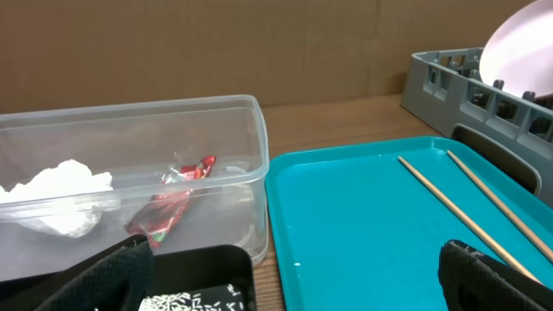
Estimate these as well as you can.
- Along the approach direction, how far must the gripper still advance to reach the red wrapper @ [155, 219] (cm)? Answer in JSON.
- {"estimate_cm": 11.7}
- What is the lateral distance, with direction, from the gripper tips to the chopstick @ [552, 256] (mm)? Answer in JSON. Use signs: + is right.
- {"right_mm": 244}
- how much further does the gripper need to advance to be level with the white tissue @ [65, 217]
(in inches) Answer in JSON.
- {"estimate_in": 4.2}
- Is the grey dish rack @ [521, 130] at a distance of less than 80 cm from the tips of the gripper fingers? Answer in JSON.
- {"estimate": true}
